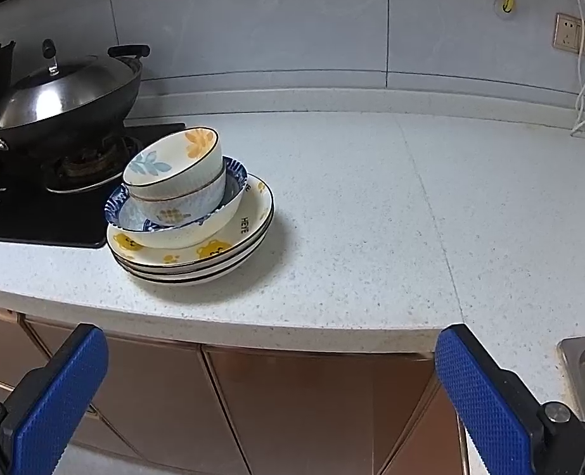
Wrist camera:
the wall tiles @ [284, 6] vs the spot at [124, 310] farther:
the wall tiles @ [284, 6]
